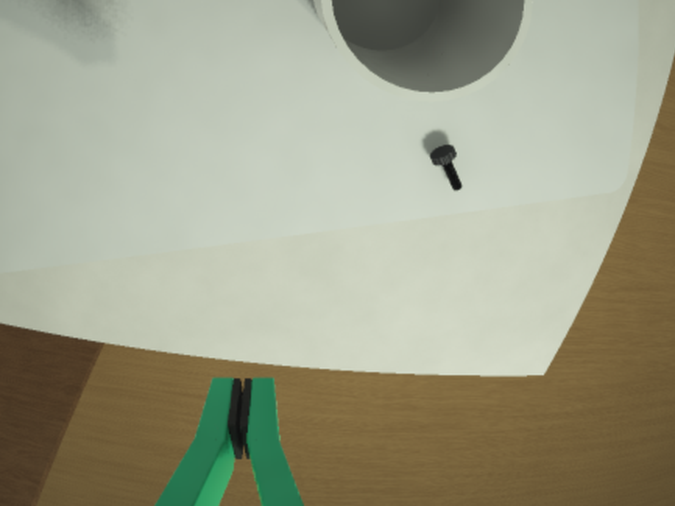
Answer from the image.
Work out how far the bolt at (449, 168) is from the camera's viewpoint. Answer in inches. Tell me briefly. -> Approximately 9.8 inches.
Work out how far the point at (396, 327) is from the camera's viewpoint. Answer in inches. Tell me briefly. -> Approximately 12.6 inches.
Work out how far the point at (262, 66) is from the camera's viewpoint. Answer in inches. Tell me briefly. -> Approximately 8.8 inches.
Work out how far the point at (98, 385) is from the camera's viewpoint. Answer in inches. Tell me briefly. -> Approximately 65.6 inches.
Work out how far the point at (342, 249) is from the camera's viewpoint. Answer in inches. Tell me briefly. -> Approximately 11.2 inches.
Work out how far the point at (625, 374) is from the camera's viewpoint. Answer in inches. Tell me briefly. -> Approximately 73.2 inches.
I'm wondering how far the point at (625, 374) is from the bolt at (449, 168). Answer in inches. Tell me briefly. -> Somewhere around 84.1 inches.
